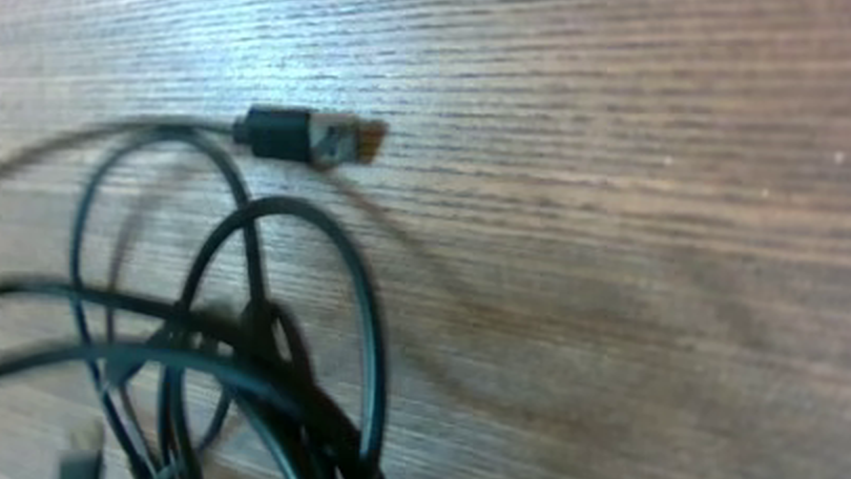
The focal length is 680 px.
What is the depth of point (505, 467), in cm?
17.0
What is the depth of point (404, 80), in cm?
17.1
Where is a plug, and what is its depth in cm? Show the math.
Pixel: (303, 135)
Endpoints: (294, 160), (299, 110)
Size in the image = √((299 − 294)² + (160 − 110)²) = 50 px
Physical size ≈ 1.4 cm
Distance = focal length × physical size / size in the image = 680 × 1.4 / 50 = 19.0 cm
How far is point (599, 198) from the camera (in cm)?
15.1
